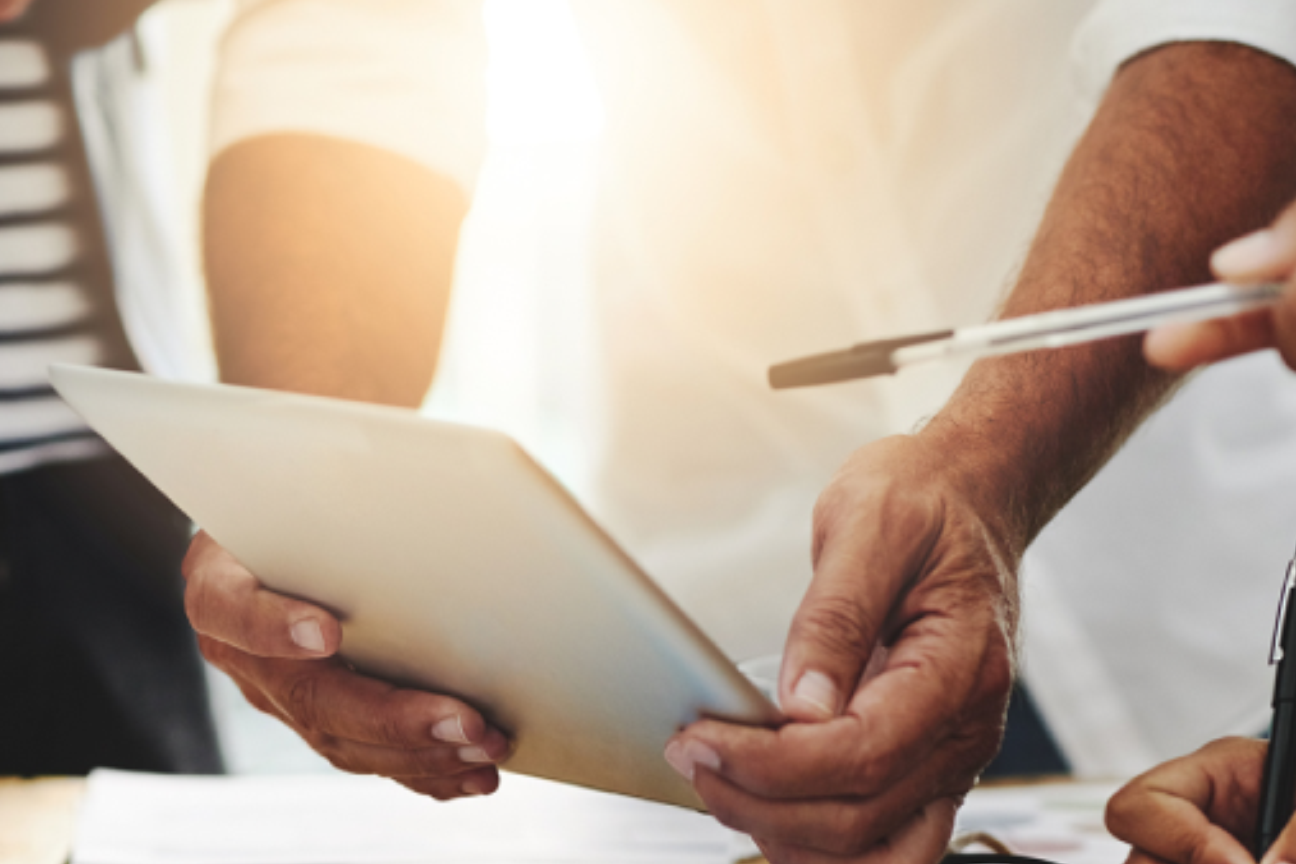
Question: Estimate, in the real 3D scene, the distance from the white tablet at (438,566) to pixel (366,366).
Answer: 48.5 centimeters.

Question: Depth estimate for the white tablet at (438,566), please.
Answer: 85.0 centimeters.

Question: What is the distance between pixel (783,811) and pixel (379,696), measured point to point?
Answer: 18.2 centimeters.

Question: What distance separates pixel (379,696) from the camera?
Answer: 100.5 centimeters.

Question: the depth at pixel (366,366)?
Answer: 131.8 centimeters.

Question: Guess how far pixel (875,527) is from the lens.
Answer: 94.0 centimeters.

